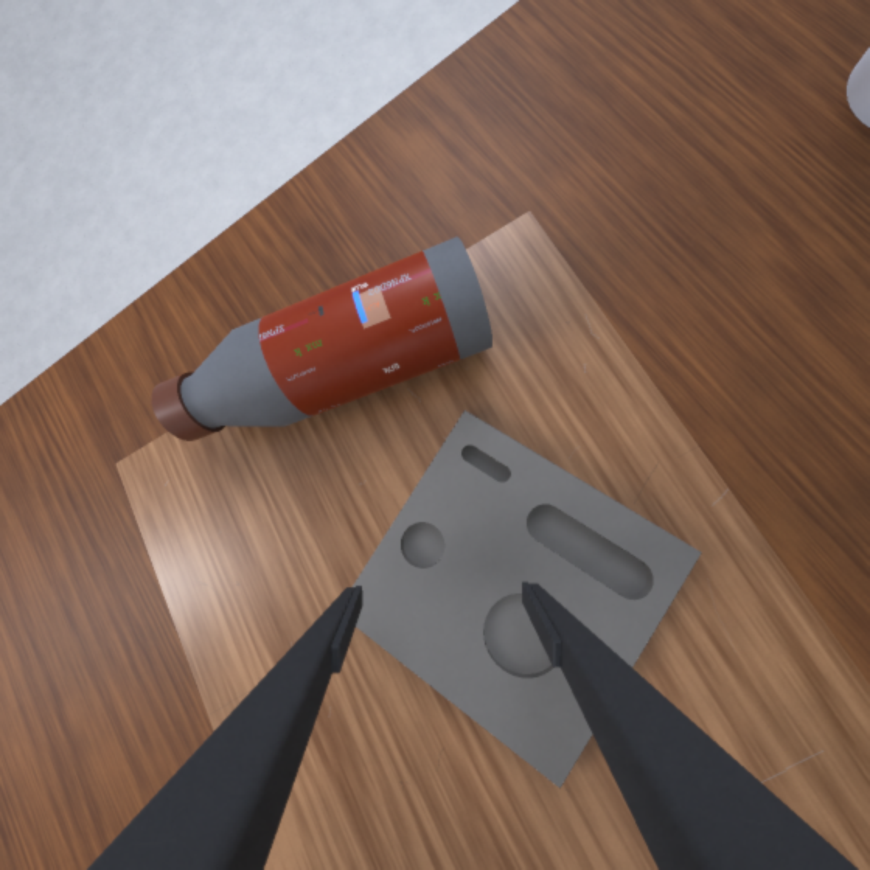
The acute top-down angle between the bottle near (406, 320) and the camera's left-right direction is 19°.
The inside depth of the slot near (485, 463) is 0.2 in.
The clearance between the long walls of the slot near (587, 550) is 0.7 in.
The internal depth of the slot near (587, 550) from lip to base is 0.2 in.
